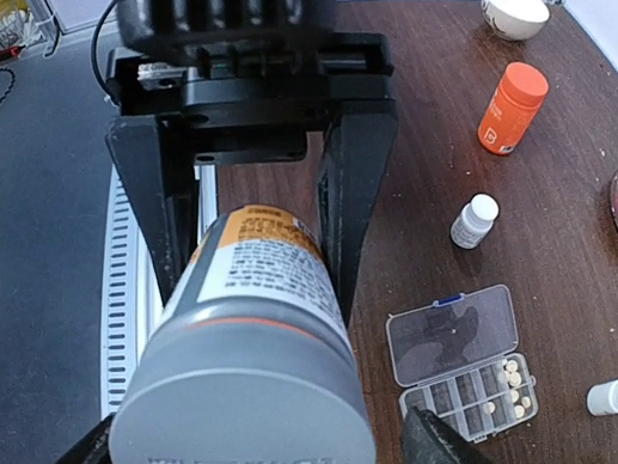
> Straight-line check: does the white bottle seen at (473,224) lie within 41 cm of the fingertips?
Yes
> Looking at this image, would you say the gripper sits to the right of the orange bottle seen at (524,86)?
No
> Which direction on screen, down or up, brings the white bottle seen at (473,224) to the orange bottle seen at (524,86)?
Up
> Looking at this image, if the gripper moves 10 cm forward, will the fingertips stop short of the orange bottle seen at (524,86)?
Yes
